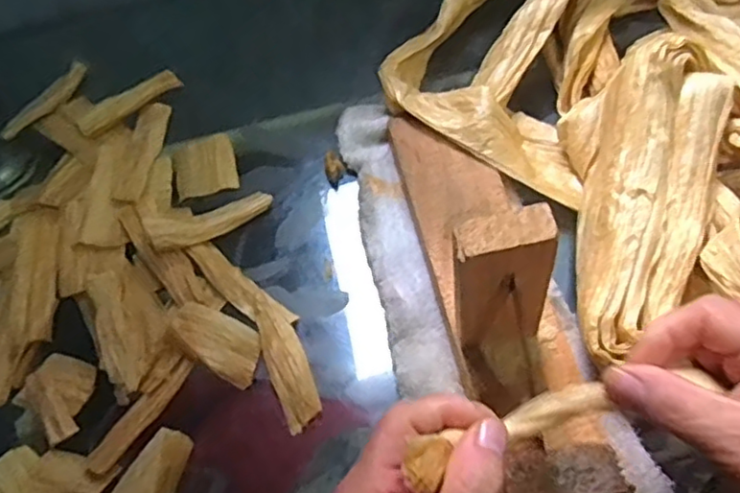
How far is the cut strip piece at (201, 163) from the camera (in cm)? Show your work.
Edge pixels: (174, 174), (236, 159)
Physical size ≈ 4.4 cm
Size in pixels = √((236 - 174)² + (174 - 159)²) = 64 px
Focal length ≈ 650 px
Distance = focal length × physical size / size in pixels = 650 × 4.4 / 64 = 44.7 cm
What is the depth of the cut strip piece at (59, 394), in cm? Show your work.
Edge pixels: (61, 353), (27, 443)
Physical size ≈ 5.4 cm
Size in pixels = √((61 - 27)² + (443 - 353)²) = 96 px
Distance = focal length × physical size / size in pixels = 650 × 5.4 / 96 = 36.6 cm
